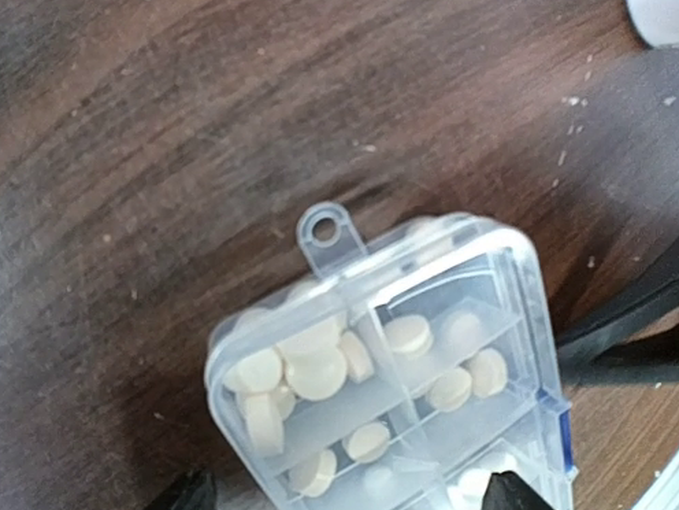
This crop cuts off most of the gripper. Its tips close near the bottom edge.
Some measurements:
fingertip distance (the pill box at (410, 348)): 3.7 centimetres.
